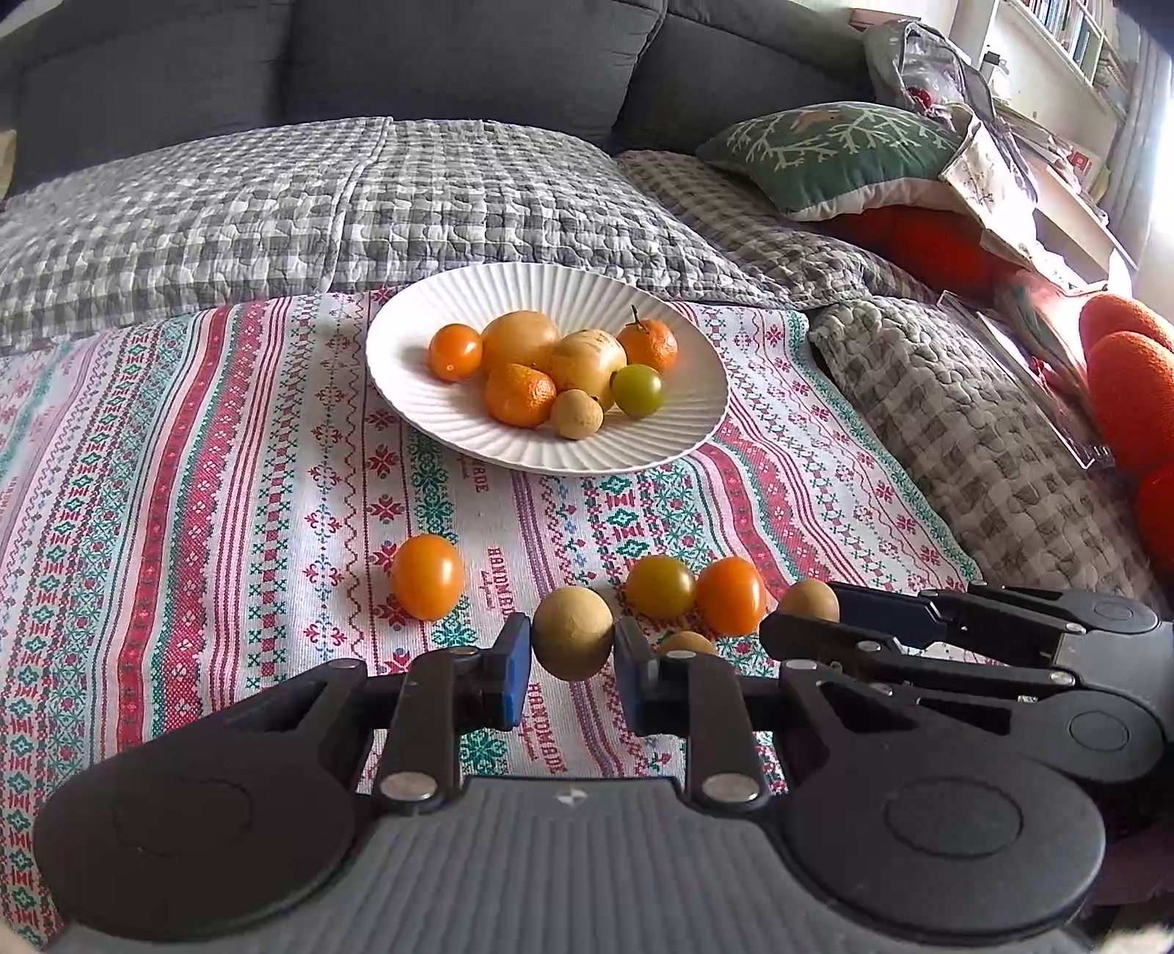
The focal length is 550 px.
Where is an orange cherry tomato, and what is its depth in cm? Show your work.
Pixel: (425, 571)
Edges: (427, 535), (427, 620)
Span in pixels = 620 - 535 = 85 px
Real span ≈ 3.5 cm
Distance = focal length * real span / span in pixels = 550 * 3.5 / 85 = 22.6 cm
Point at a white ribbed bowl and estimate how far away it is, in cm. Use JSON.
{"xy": [470, 296], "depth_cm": 35.3}
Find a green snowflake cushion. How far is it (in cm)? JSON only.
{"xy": [829, 160], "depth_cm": 47.2}
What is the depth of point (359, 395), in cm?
29.7
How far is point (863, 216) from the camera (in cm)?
52.1
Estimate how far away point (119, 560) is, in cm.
20.2
